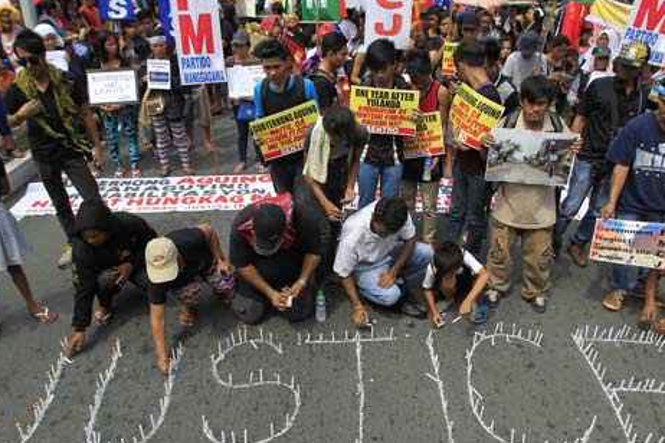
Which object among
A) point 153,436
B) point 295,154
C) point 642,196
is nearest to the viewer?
point 153,436

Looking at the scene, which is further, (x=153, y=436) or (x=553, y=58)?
(x=553, y=58)

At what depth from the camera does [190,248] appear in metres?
4.06

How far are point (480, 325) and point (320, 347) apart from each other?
1.32 metres

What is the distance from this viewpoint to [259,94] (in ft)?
16.2

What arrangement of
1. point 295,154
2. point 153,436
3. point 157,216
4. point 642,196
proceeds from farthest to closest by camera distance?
1. point 157,216
2. point 295,154
3. point 642,196
4. point 153,436

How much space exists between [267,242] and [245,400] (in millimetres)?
1085

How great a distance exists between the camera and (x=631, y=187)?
4.24 m

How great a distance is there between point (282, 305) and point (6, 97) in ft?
9.80

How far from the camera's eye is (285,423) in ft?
11.0

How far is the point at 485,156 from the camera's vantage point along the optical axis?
4.48m

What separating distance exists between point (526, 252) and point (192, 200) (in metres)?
4.04

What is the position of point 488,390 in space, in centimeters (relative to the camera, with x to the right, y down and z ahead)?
(108, 117, 362)

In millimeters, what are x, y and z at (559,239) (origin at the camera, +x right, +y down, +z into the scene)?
(2238, 179, 5182)

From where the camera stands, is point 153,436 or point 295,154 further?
point 295,154

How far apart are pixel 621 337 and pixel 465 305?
1273 mm

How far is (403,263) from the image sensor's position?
435cm

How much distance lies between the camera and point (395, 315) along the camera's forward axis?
4418 mm

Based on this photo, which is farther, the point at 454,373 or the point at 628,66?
the point at 628,66

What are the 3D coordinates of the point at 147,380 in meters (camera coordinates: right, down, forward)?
(-1.31, 1.13, 3.75)

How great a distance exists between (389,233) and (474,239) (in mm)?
1349

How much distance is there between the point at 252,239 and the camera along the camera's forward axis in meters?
3.96

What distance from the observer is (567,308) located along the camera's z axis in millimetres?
4534
